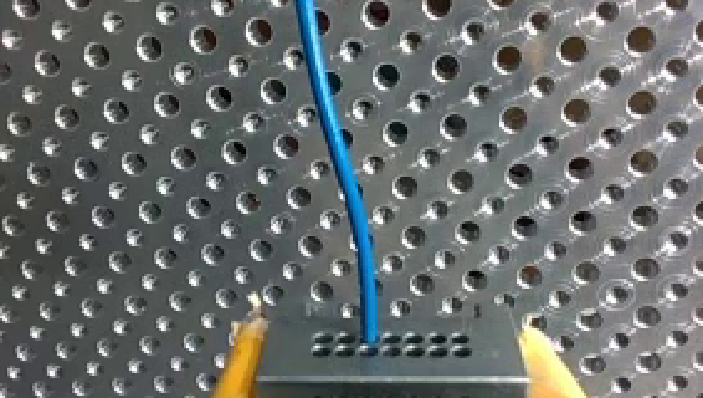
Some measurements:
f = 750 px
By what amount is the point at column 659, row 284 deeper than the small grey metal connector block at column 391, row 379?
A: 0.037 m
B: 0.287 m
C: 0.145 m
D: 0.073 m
C
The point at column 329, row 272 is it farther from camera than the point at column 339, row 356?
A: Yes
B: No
A
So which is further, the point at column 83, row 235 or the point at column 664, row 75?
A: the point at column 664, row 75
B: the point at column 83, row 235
B
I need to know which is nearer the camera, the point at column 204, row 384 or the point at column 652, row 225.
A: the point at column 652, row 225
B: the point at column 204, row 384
A
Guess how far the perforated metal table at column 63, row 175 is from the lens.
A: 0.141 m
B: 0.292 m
B
